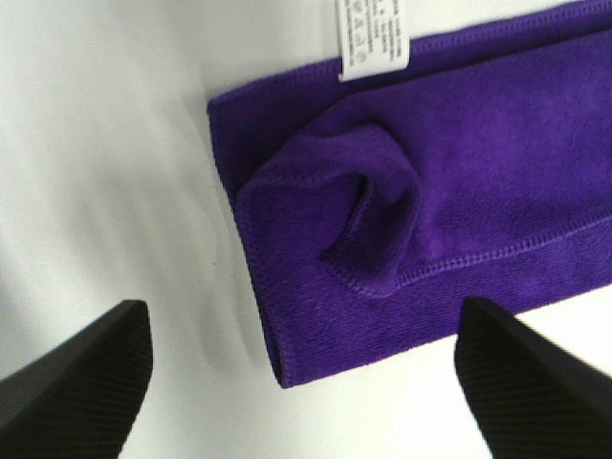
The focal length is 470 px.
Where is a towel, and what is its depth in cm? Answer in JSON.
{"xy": [460, 163], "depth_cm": 19.2}
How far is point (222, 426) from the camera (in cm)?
20.5
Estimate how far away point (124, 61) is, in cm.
17.0
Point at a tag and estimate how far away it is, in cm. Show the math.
Position in the image: (372, 38)
Opposite edges: (339, 41), (408, 39)
Size in pixels = sqrt((408 - 339)^2 + (41 - 39)^2) = 69 px
Physical size: about 2.8 cm
Depth = focal length * physical size / size in pixels = 470 * 2.8 / 69 = 19.1 cm
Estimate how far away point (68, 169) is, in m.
0.173
